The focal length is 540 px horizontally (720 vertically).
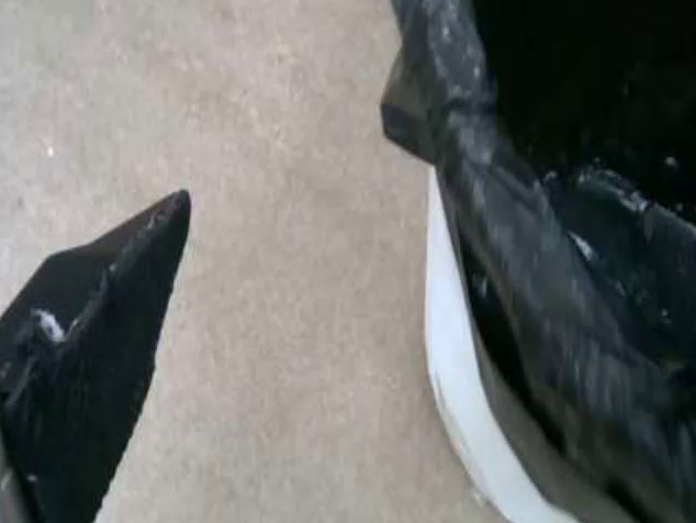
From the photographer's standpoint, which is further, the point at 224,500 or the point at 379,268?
the point at 379,268

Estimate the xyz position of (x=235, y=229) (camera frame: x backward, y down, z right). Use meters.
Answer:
(-0.365, -0.017, -0.076)

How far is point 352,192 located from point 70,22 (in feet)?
0.84

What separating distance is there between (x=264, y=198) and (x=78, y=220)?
131 mm

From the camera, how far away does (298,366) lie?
33.2 cm

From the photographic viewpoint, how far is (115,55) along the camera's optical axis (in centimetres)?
41.4

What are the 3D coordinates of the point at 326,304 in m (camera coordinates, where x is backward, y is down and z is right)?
(-0.343, 0.020, -0.013)

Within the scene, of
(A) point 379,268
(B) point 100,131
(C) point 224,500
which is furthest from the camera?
(B) point 100,131

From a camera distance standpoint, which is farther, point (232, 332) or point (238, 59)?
point (238, 59)

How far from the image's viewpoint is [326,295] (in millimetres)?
345

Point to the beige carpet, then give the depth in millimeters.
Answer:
(103,22), 424 millimeters

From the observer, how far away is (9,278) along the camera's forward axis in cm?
36.5

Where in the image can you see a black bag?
[486, 187]

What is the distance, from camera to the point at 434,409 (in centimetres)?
32.2

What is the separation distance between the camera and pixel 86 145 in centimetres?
39.2

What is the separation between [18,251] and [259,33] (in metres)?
0.21

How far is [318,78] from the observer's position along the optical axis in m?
0.41

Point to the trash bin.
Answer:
[460,373]

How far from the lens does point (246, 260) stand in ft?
1.17

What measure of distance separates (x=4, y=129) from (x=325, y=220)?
25.0 cm
